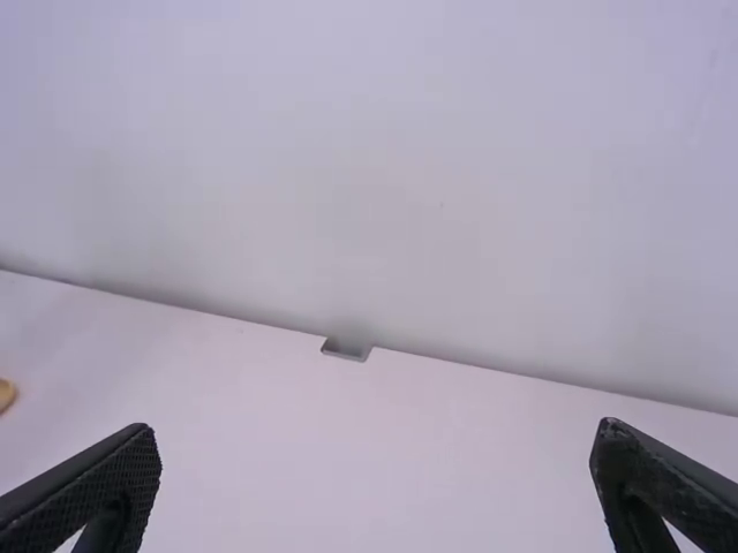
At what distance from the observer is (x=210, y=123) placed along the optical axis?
522 millimetres

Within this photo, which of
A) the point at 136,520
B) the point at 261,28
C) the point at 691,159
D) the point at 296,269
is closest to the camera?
the point at 136,520

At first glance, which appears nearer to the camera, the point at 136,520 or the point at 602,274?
the point at 136,520

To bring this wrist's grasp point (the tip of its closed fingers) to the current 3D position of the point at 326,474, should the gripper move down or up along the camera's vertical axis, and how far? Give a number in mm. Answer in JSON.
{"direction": "down", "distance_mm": 157}

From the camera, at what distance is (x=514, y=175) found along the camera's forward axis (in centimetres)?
43.8

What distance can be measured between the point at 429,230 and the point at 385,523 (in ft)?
0.97

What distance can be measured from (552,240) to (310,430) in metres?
0.33

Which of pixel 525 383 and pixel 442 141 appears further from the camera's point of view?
pixel 525 383

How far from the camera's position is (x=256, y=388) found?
0.55 metres

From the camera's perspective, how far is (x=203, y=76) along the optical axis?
491mm

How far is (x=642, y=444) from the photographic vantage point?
78 mm

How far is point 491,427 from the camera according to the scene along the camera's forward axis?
48.2cm

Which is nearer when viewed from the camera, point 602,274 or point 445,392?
point 602,274

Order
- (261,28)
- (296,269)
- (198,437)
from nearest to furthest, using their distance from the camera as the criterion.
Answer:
(261,28), (198,437), (296,269)

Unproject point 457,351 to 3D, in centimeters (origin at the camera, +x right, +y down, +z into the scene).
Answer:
(11.2, 9.1, 58.5)

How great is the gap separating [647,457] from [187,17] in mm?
543

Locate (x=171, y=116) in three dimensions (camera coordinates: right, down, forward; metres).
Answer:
(-0.237, -0.197, 0.535)

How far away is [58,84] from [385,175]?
0.44 meters

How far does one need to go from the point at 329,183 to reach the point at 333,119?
0.07 metres

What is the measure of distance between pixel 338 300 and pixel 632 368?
0.36 metres

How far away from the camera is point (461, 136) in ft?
1.42

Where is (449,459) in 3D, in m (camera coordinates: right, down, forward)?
(0.079, 0.178, 0.454)

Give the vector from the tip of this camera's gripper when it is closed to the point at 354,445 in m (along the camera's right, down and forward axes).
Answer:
(-0.017, 0.137, 0.380)

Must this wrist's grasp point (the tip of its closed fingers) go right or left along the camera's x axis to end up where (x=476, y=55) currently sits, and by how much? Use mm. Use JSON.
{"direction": "right", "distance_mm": 92}

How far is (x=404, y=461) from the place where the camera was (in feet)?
1.49

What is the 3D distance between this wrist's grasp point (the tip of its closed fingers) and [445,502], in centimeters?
37.0

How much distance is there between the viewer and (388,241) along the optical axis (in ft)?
1.73
